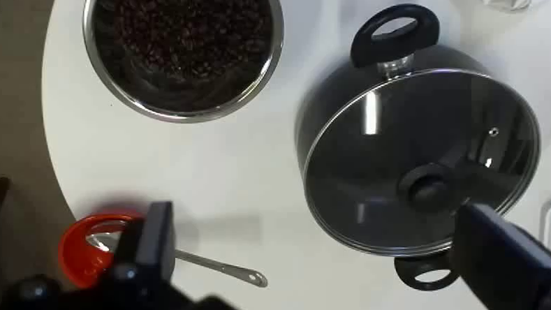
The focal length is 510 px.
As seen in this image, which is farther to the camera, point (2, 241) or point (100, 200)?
point (2, 241)

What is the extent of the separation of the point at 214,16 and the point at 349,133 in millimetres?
197

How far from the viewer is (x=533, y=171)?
0.60m

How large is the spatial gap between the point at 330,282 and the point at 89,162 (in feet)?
1.42

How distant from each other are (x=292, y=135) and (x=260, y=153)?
50 mm

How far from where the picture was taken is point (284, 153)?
0.70 meters

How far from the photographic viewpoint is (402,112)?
572 millimetres

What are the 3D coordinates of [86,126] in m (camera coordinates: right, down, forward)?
(-0.249, -0.037, 0.650)

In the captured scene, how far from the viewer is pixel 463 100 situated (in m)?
0.57

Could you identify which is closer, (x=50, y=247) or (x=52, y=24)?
(x=52, y=24)

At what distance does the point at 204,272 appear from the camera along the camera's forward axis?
0.82 meters

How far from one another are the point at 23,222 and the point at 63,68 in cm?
135.7

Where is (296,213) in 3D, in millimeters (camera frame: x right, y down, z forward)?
(29, 86, 763)

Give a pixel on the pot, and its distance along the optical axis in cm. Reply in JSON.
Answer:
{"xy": [403, 155], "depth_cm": 60.9}

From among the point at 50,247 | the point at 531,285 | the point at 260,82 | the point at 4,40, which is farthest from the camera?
the point at 50,247

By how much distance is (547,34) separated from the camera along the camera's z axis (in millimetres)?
634

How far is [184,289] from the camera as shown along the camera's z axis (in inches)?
33.02

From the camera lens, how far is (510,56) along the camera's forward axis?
0.65 metres
